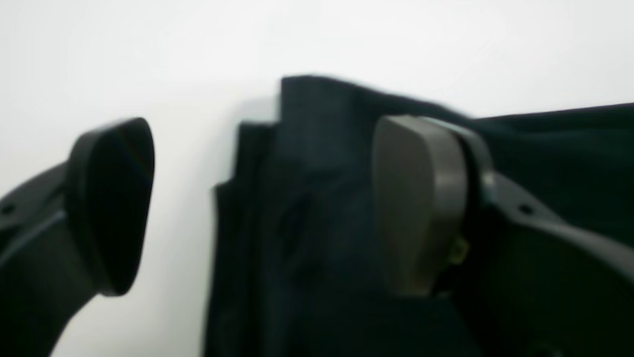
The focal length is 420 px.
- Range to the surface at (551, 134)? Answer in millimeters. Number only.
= 185
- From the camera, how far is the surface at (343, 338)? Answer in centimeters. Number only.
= 17.5
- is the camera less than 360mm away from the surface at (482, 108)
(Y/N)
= Y.
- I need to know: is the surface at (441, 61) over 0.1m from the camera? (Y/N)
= Y.
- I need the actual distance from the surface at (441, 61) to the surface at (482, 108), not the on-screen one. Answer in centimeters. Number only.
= 2.8
